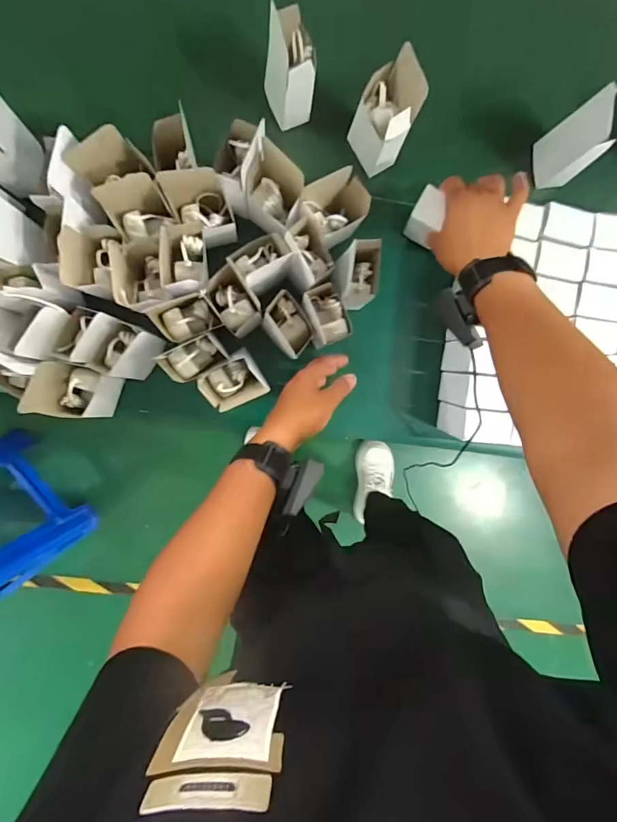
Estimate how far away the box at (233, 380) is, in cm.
52.7
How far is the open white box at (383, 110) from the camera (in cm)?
53.3
